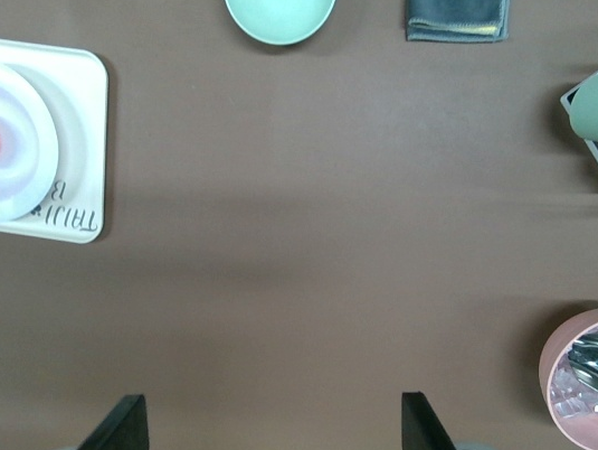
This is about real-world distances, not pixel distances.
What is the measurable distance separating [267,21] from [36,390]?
670 millimetres

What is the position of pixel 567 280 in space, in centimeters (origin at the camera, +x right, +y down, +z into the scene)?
(37.2, 7.7, 58.8)

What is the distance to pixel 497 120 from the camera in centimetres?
56.3

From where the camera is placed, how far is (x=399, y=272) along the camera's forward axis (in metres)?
0.61

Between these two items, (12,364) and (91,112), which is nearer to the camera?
(91,112)

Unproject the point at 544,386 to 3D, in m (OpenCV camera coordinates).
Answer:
(0.317, 0.208, 0.541)

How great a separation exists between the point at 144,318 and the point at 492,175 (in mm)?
542

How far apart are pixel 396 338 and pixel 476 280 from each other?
0.464ft

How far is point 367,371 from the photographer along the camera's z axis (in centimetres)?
63.8

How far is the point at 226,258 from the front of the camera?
0.63 metres

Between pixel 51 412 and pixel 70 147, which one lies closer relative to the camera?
pixel 70 147

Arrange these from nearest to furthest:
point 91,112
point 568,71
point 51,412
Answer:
point 568,71, point 91,112, point 51,412

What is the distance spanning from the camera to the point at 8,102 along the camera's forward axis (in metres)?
0.62

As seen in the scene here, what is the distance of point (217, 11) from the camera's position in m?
0.57

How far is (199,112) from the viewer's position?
596mm

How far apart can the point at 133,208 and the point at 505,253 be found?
20.85 inches

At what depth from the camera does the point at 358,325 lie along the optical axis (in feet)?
2.06

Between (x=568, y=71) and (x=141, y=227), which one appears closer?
(x=568, y=71)

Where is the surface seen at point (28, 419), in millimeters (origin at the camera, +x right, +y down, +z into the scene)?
(-451, 324, 707)

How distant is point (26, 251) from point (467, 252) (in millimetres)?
650

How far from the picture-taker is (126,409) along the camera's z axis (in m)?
0.13

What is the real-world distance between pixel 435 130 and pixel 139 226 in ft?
1.43

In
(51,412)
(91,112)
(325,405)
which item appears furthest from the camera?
(51,412)
